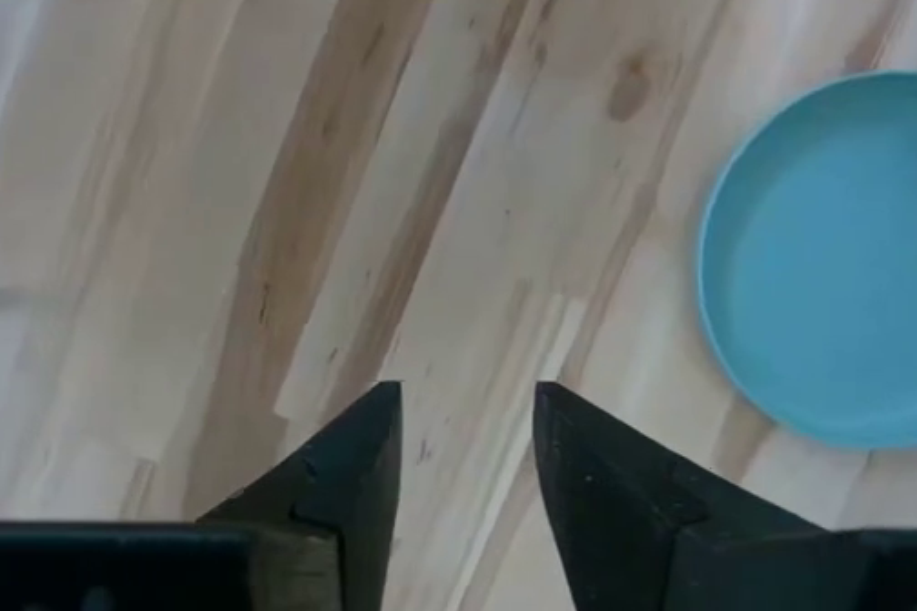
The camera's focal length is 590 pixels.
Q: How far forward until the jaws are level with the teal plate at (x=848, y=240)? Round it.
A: It's 21 centimeters.
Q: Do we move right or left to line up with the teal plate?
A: From what I can see, right.
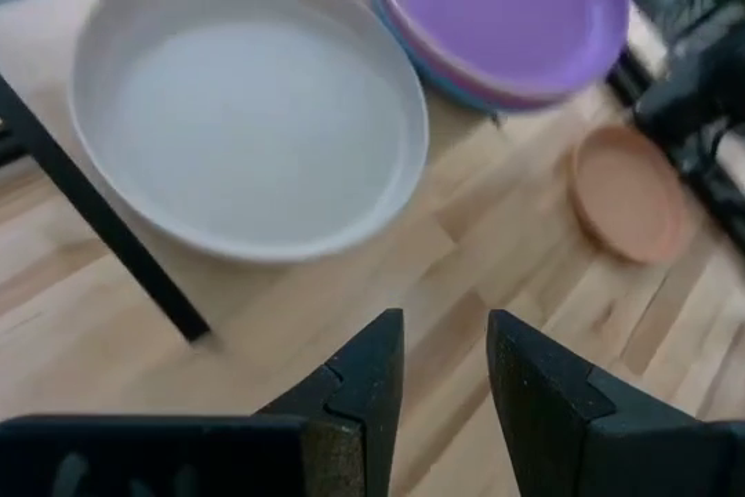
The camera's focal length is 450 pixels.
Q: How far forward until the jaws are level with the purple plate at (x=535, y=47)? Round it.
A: It's 26 centimeters.
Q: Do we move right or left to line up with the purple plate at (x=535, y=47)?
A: From what I can see, right.
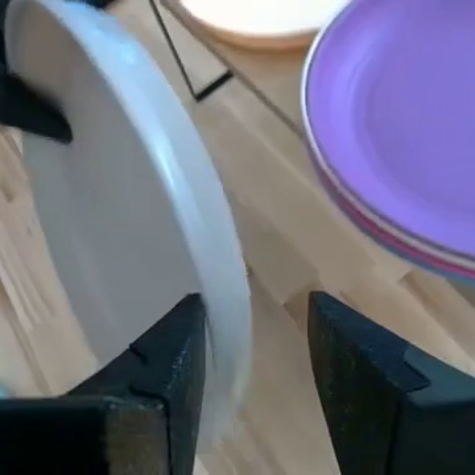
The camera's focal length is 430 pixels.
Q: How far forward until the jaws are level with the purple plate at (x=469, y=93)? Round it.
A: It's 14 centimeters.
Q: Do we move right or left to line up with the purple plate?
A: From what I can see, right.
